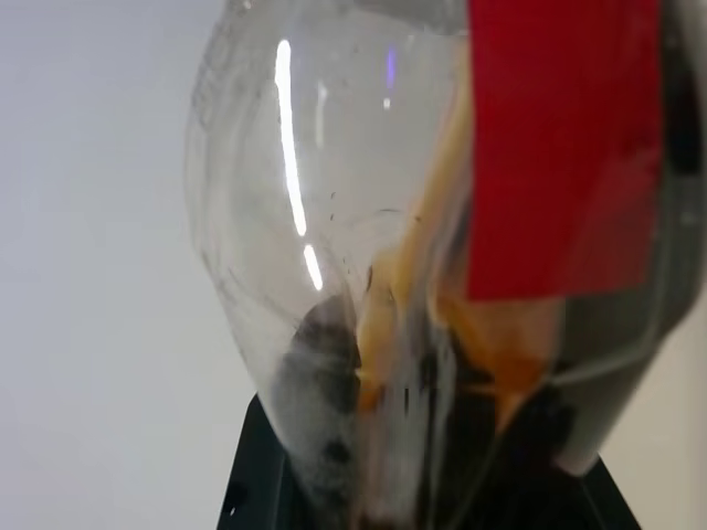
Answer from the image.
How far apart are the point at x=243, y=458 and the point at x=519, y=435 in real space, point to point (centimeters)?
~4 cm
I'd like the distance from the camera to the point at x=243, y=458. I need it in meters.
~0.07 m
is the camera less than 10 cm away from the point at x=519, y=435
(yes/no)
Yes
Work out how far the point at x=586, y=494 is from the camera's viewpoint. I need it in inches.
~3 in
